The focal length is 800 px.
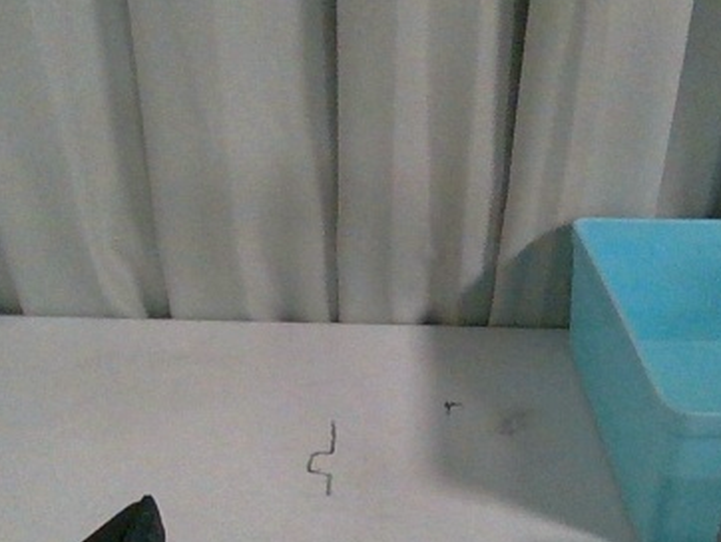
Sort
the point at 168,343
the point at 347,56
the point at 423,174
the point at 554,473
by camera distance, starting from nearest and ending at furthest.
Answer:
the point at 554,473 → the point at 347,56 → the point at 423,174 → the point at 168,343

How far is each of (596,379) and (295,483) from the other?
204 millimetres

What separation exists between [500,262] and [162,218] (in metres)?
0.251

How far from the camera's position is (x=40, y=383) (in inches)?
22.76

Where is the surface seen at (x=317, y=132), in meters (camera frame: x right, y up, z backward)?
(-0.029, 0.094, -0.556)

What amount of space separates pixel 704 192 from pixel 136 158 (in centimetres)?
41.1

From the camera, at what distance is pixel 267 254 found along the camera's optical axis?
606mm

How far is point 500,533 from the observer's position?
436 millimetres

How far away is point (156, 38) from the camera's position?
0.523 meters

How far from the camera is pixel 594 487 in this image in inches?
18.41

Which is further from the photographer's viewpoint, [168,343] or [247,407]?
[168,343]

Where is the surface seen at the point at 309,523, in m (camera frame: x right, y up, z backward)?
(-0.029, -0.144, -0.447)

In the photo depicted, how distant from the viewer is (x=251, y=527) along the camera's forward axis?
44.5 centimetres

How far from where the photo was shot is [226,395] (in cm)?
56.0

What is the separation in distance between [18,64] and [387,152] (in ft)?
0.806

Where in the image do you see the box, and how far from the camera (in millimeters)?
(700, 431), 362 millimeters

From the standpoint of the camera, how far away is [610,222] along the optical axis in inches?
22.14

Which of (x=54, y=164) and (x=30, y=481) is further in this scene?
(x=54, y=164)
